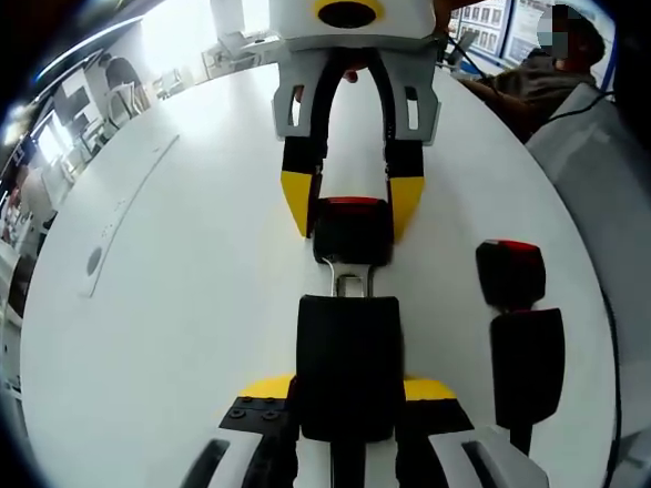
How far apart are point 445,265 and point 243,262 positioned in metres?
0.14

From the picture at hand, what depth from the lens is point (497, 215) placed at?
16.7 centimetres

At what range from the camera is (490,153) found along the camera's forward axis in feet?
0.72

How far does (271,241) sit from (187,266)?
2.88 inches

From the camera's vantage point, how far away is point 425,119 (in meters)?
0.11

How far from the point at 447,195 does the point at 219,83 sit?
644 millimetres

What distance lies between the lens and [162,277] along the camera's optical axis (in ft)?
0.53

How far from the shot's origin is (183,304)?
14.7cm

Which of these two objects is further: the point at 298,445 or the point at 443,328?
the point at 443,328

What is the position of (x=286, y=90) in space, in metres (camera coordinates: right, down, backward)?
(-0.025, -0.094, -0.120)

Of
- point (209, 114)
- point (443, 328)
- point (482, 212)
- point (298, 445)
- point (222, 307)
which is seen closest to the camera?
point (298, 445)

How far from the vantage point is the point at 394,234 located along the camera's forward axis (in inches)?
5.95

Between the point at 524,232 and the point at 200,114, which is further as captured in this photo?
the point at 200,114

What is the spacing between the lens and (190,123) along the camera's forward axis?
334 mm

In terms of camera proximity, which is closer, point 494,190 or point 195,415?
point 195,415

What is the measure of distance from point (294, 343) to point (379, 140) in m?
0.21

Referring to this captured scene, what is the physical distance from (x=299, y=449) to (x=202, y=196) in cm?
22.4

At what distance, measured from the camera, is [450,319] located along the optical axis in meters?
0.13

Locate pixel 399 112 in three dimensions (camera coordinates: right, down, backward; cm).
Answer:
(4.1, -7.7, -11.6)

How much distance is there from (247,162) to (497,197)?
253mm

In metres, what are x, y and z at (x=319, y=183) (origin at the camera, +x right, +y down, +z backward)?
(-0.004, -0.041, -0.156)

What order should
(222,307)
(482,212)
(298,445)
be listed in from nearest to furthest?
(298,445) → (222,307) → (482,212)

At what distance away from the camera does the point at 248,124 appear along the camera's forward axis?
283mm
